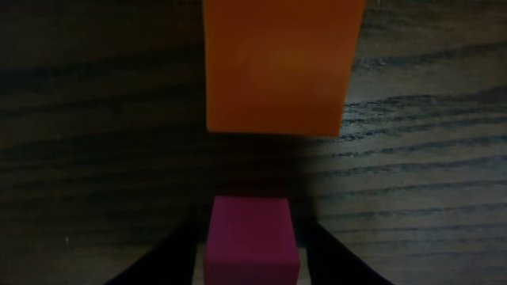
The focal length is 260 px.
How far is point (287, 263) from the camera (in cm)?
6.5
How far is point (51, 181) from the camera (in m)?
0.087
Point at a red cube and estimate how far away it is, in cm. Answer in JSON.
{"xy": [250, 257], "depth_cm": 6.6}
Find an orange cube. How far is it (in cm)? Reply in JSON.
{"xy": [280, 42], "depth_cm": 4.2}
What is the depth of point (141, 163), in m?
0.084
